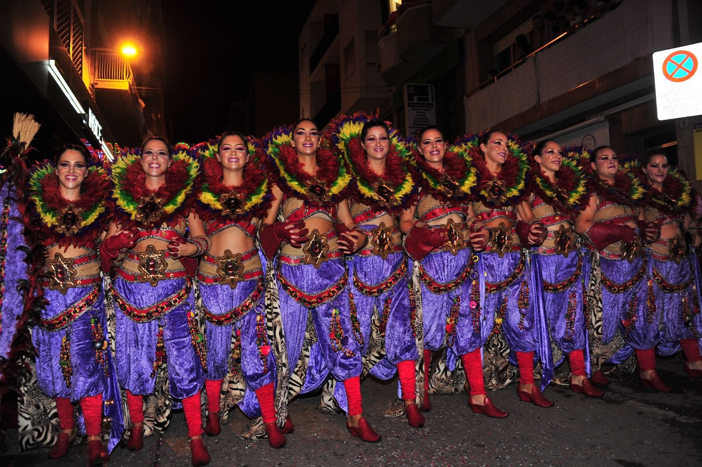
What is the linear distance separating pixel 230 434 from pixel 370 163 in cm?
220

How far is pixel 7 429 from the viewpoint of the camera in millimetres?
3711

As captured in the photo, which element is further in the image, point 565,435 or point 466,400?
point 466,400

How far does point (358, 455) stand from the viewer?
10.7ft

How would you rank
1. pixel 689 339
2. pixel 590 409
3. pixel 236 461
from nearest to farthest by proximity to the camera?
pixel 236 461
pixel 590 409
pixel 689 339

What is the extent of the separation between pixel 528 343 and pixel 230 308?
2.33m

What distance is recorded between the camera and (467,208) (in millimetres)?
4145

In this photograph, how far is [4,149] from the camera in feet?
11.0

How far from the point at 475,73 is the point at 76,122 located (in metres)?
8.75

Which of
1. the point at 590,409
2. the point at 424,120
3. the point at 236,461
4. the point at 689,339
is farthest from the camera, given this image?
the point at 424,120

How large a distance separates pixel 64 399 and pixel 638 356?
183 inches

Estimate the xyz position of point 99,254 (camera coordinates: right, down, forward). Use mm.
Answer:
(-1664, 141, 3543)

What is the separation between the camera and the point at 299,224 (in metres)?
3.44

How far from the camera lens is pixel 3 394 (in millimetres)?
3070

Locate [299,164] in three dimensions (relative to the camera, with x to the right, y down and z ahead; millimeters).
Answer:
(-367, -488, 3783)

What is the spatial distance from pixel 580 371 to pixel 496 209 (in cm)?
158

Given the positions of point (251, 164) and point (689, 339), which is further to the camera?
point (689, 339)

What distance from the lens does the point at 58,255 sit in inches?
135

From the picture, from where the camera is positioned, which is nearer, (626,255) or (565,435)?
(565,435)

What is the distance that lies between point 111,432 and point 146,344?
25.7 inches

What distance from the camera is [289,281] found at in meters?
3.68

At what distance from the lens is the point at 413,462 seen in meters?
3.11

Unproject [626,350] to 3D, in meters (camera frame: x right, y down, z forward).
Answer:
(2.57, 1.09, 4.98)
